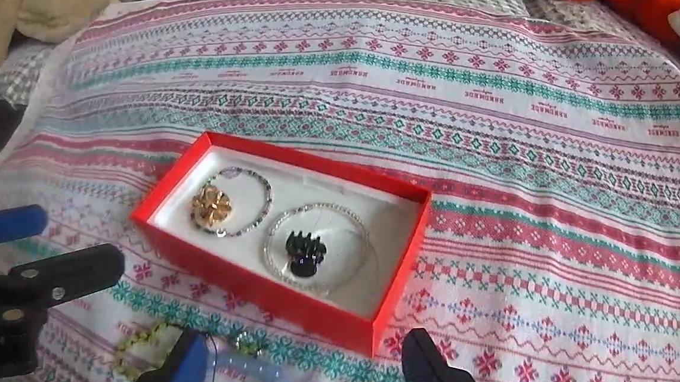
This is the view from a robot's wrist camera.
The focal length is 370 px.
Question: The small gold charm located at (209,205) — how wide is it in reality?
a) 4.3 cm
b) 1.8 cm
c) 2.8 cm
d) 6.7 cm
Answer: c

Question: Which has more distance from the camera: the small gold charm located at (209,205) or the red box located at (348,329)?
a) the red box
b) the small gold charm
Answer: b

